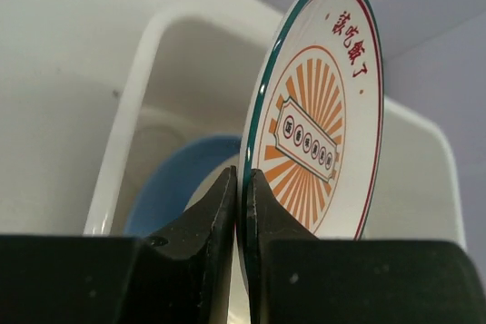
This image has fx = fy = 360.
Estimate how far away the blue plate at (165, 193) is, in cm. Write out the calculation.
Actual span ≈ 3.2 cm
Opposite edges: (160, 165), (192, 195)
Apparent span = sqrt((192 - 160)^2 + (195 - 165)^2) = 44 px
Depth = focal length * actual span / apparent span = 360 * 3.2 / 44 = 26.2 cm
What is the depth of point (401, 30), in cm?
60.4
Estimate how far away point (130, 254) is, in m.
0.033
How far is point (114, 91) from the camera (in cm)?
34.9
